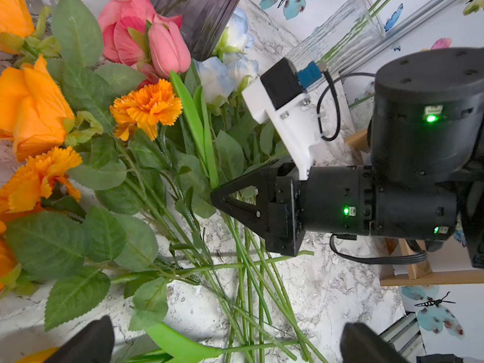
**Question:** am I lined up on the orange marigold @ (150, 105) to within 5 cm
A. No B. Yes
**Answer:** A

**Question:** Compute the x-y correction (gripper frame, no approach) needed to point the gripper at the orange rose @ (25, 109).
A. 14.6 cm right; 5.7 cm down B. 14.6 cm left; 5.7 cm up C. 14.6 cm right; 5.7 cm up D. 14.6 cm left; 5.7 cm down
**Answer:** B

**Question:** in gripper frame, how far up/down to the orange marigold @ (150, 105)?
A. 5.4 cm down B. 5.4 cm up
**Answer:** B

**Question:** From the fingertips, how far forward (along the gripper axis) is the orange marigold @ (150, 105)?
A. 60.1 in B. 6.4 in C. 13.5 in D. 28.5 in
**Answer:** B

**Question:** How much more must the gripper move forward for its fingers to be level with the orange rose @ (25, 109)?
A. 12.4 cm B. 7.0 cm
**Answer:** A

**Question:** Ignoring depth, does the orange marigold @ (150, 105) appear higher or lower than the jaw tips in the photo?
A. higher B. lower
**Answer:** A

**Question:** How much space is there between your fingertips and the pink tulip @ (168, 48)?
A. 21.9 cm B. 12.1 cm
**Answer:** A

